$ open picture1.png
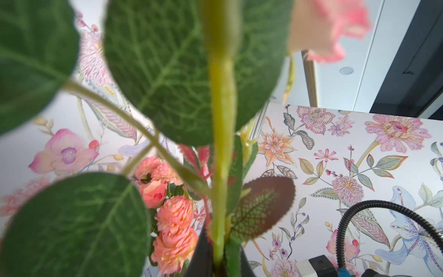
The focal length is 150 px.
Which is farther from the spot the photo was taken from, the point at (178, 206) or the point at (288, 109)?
The point at (288, 109) is further away.

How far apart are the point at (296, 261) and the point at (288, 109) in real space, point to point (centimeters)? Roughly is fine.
Roughly 66 centimetres in a straight line.

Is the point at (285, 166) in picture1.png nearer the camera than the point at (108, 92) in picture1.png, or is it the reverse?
The point at (108, 92) in picture1.png.

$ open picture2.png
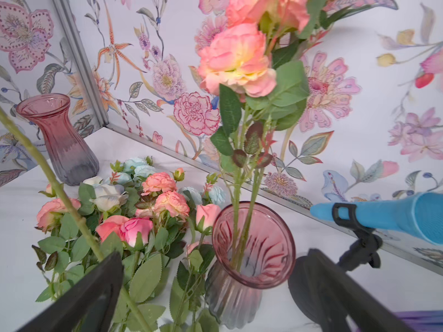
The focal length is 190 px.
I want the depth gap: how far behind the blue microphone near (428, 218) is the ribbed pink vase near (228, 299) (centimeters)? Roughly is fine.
It's 8 centimetres farther away.

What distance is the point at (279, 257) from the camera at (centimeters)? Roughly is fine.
Approximately 23 centimetres.

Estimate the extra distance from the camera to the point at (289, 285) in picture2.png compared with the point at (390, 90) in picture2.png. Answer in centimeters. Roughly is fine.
Just about 6 centimetres.

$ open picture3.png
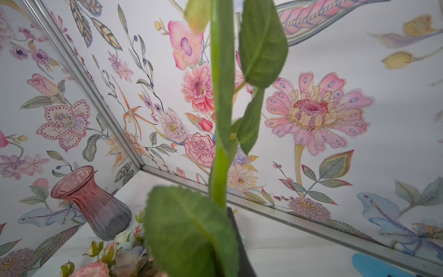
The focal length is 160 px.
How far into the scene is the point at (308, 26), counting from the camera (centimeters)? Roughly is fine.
Approximately 20 centimetres.

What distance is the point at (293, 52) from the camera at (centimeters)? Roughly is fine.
I'd say 23 centimetres.

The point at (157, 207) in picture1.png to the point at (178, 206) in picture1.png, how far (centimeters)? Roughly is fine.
7 centimetres

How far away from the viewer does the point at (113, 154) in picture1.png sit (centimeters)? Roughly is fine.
Roughly 38 centimetres from the viewpoint.

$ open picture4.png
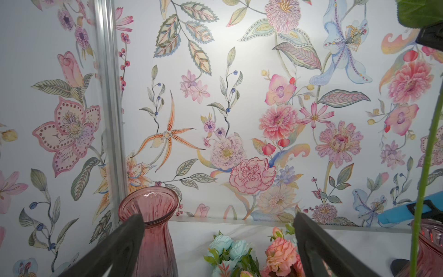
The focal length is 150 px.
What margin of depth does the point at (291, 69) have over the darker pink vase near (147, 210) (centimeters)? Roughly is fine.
Something like 15 centimetres.

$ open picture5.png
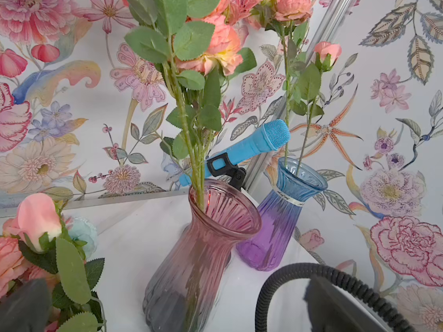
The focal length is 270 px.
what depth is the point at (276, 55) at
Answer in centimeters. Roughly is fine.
Its depth is about 72 centimetres.

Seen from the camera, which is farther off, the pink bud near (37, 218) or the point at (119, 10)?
That would be the point at (119, 10).

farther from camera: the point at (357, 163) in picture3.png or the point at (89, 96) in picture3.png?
That's the point at (89, 96) in picture3.png.

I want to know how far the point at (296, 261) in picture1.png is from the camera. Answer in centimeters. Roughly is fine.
64 centimetres from the camera.

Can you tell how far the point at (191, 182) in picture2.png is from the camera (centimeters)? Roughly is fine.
56 centimetres, roughly.

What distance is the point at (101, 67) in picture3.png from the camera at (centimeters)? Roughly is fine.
Somewhere near 49 centimetres.

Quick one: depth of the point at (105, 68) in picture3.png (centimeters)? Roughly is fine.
That's 49 centimetres.

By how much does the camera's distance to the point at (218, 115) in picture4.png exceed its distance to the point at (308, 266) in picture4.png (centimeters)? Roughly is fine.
About 41 centimetres further away.

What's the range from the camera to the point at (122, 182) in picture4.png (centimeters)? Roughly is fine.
Around 52 centimetres.

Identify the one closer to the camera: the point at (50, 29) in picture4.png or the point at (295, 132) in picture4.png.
The point at (50, 29) in picture4.png sits closer.

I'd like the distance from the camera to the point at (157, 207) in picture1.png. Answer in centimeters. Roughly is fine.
I'd estimate 32 centimetres.

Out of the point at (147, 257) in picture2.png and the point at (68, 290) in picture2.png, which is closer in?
The point at (68, 290) in picture2.png sits closer.

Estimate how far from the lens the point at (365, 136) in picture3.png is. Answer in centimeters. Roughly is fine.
About 24 centimetres from the camera.

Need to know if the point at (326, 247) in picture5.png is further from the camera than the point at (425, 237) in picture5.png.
yes

